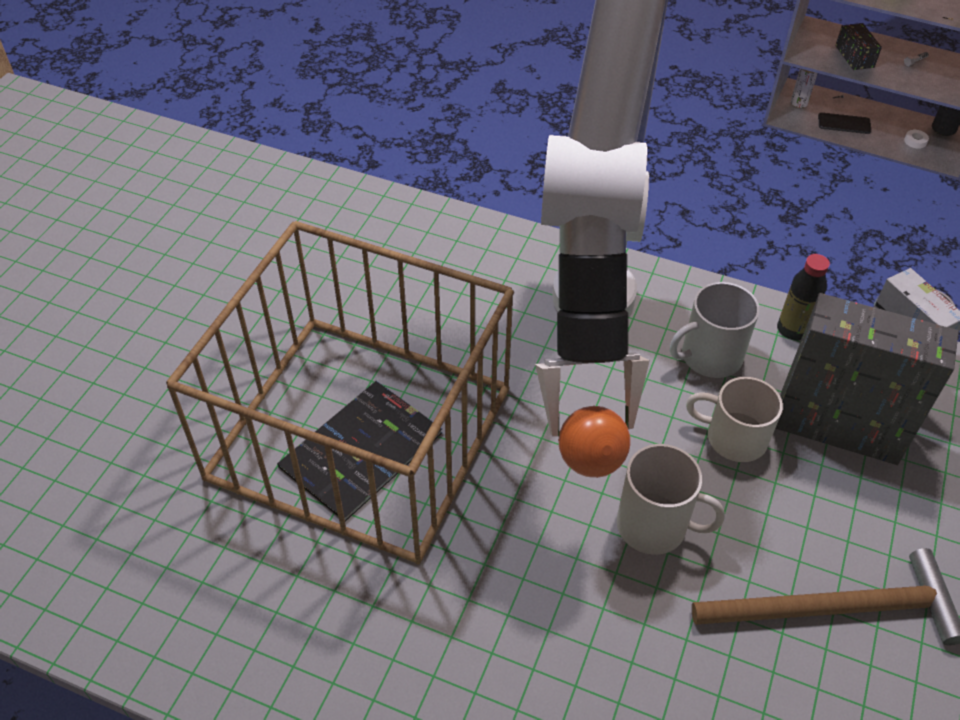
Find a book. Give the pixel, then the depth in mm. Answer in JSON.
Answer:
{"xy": [367, 430], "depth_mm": 1327}

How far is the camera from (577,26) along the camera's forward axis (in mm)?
3399

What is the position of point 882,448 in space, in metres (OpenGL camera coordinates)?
(0.515, -0.113, -1.297)

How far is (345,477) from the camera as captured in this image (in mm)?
1281

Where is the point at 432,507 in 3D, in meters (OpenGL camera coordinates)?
(-0.056, -0.174, -1.198)

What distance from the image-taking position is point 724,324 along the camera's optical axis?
1433mm

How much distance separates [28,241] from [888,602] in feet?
4.314

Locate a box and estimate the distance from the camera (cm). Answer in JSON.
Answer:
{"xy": [865, 378], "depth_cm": 121.8}

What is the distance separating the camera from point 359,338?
4.683 feet

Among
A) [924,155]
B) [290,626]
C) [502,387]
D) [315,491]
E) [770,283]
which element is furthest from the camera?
[924,155]

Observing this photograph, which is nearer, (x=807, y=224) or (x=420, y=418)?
(x=420, y=418)

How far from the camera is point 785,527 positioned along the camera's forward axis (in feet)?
4.105

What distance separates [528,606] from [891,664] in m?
0.413

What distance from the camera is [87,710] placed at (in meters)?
1.923

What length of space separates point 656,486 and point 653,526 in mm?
93

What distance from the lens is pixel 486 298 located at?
1.492 m

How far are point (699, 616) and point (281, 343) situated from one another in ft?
2.227

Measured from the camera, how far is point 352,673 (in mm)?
1129

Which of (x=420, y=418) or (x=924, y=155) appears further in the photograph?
(x=924, y=155)
